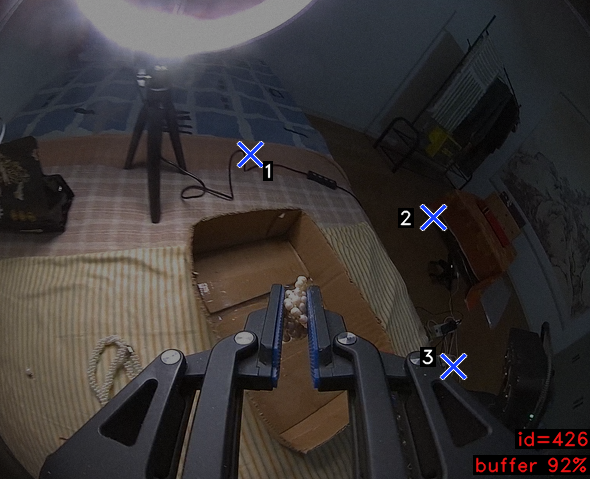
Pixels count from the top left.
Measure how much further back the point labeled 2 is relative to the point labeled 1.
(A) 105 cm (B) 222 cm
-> (A) 105 cm
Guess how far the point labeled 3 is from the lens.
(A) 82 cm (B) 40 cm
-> (A) 82 cm
